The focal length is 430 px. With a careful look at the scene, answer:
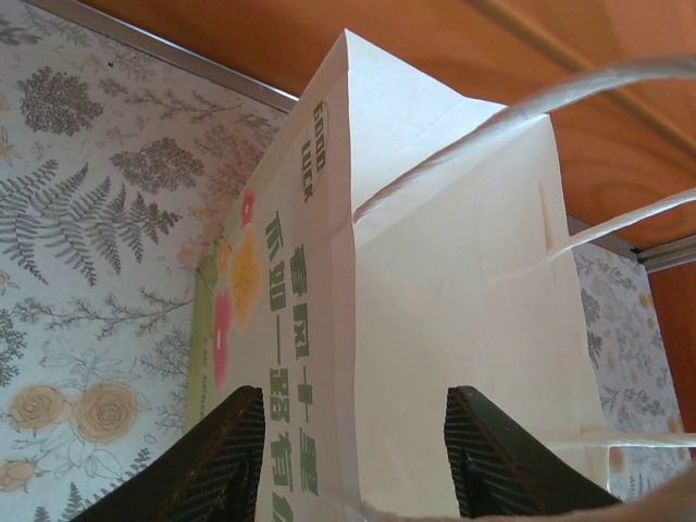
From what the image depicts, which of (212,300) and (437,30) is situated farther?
(437,30)

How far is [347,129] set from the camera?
0.14m

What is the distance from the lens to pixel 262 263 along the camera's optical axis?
20.6cm

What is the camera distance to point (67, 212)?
0.32 metres

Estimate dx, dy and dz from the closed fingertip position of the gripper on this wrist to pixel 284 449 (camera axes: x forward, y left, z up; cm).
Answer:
(6.4, 2.6, -3.9)

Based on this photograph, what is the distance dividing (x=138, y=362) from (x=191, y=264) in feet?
0.29

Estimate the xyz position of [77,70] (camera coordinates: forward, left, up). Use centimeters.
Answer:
(35.9, 23.2, 16.3)

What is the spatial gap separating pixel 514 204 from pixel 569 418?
106mm

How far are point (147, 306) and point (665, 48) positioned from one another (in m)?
0.55

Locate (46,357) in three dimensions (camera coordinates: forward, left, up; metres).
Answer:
(0.286, 0.206, -0.066)

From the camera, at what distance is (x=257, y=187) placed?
0.22 m

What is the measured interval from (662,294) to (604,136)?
42.1 cm

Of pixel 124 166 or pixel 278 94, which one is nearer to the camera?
pixel 124 166

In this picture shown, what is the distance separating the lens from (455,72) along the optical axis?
46.4 cm

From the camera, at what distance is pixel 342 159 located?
0.456 ft

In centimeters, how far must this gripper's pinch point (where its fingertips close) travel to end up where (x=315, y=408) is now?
4.5

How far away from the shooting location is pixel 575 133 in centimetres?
54.2

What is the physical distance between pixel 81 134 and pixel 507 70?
0.42 meters

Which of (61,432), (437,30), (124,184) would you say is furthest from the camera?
(437,30)

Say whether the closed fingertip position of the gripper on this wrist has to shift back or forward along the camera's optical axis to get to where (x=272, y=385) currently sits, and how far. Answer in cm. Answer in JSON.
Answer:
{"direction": "forward", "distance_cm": 8.1}

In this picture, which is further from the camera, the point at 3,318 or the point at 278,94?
the point at 278,94

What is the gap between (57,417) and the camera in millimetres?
279

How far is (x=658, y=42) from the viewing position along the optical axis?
1.382 feet

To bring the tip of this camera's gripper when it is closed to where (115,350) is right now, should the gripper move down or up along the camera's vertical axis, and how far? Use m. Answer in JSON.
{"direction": "down", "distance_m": 0.034}

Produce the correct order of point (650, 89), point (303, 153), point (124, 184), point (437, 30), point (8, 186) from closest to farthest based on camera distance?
point (303, 153) < point (8, 186) < point (124, 184) < point (437, 30) < point (650, 89)

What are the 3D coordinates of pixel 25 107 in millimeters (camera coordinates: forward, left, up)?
(329, 253, 120)

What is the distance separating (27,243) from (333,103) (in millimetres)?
276
